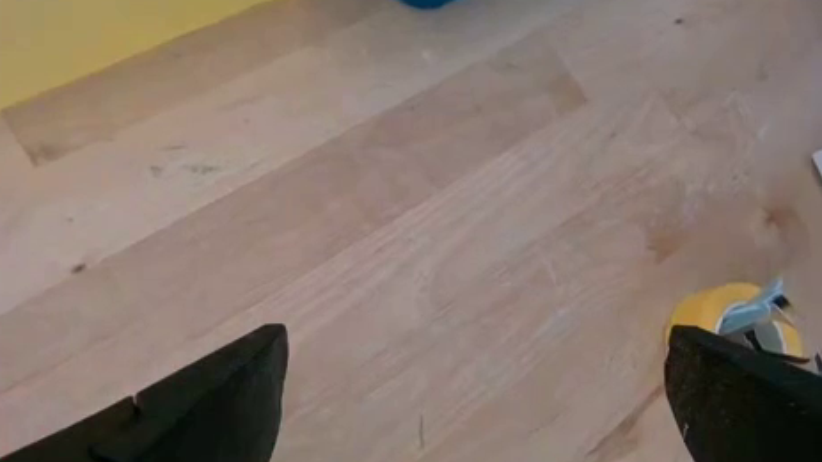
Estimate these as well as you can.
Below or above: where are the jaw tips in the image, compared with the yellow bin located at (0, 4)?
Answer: Below
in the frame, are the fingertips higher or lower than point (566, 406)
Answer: Higher
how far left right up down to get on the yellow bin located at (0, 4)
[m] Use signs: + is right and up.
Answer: [-0.143, 0.065]
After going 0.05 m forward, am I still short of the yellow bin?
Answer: Yes
